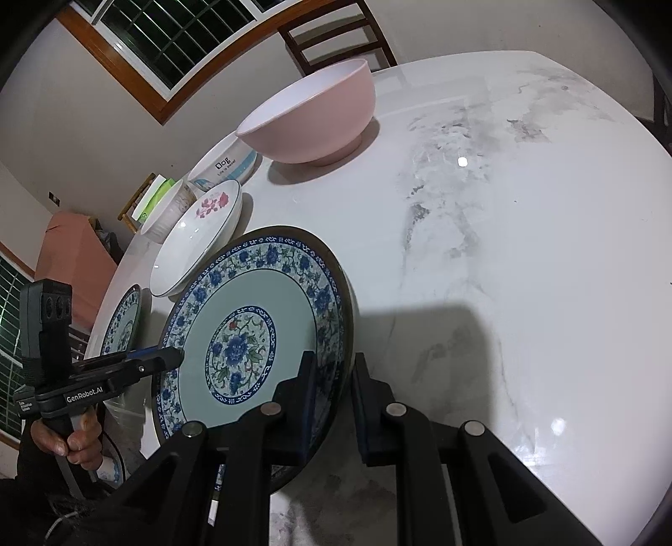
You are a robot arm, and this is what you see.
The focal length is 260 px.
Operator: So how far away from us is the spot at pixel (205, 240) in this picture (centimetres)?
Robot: In this image, the depth of the spot at pixel (205, 240) is roughly 30.6 cm.
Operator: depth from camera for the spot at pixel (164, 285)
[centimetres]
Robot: The spot at pixel (164, 285) has a depth from the camera of 27.4 cm.
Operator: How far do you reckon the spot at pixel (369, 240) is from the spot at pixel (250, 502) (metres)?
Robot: Taking depth into account, the spot at pixel (369, 240) and the spot at pixel (250, 502) are 0.158 m apart.
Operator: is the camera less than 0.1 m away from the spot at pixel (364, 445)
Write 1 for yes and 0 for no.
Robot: 1
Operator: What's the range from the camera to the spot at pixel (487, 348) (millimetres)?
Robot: The spot at pixel (487, 348) is at a depth of 103 mm.
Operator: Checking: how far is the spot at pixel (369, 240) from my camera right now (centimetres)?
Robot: From where the picture was taken, the spot at pixel (369, 240) is about 17.0 cm away.
